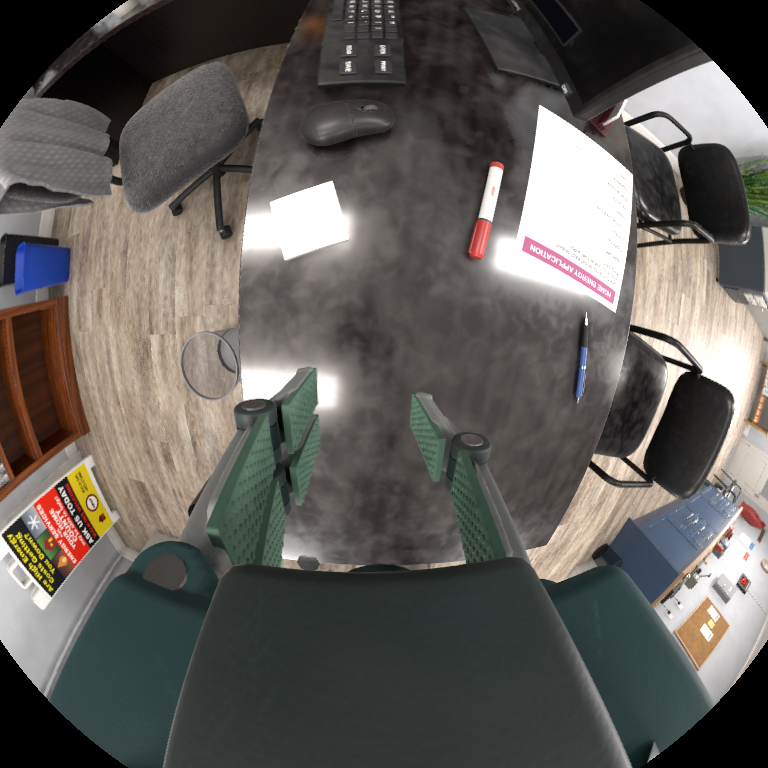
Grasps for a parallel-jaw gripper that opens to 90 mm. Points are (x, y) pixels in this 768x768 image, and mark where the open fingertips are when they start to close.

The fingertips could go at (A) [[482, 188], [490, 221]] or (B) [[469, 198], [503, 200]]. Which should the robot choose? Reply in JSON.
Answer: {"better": "B", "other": "too_narrow"}

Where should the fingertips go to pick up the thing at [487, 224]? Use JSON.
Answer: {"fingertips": [[471, 203], [498, 215]]}

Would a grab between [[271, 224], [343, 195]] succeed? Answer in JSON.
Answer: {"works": true}

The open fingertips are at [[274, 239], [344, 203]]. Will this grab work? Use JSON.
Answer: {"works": true}

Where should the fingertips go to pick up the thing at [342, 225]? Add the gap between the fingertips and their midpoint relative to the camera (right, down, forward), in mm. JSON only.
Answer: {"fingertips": [[273, 234], [347, 209]], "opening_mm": 90, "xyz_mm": [-85, -185, 271]}

